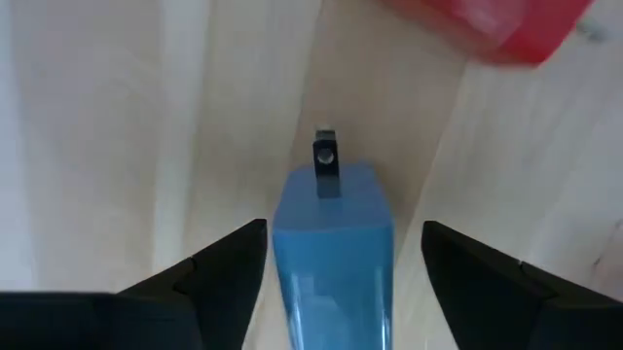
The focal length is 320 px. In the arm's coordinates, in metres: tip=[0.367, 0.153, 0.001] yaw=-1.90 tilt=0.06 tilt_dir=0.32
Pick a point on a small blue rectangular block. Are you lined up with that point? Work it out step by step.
Small blue rectangular block: pixel (332, 242)
Going straight down, the gripper lands at: (343, 233)
Error right in the picture ~ -0.004 m
Error up in the picture ~ 0.015 m, ignoring height (the point only appears below the landing spot because of the viewpoint)
Picture right, in the arm's axes = (cos(yaw), sin(yaw)) = (cos(-1.90), sin(-1.90)) = (-0.323, -0.946)
Picture up, in the arm's axes = (-sin(yaw), cos(yaw)) = (0.946, -0.323)
Move = error right * picture right + error up * picture up = -0.004 * (-0.323, -0.946) + 0.015 * (0.946, -0.323) = (0.015, -0.001) m
Goal = tip + move = (0.367, 0.153) + (0.015, -0.001) = (0.382, 0.152) m
Length of the move = sqrt(0.015**2 + (-0.001)**2) = 0.015 m
Lined up (within 0.02 m)? 0.015 < 0.02, so yes
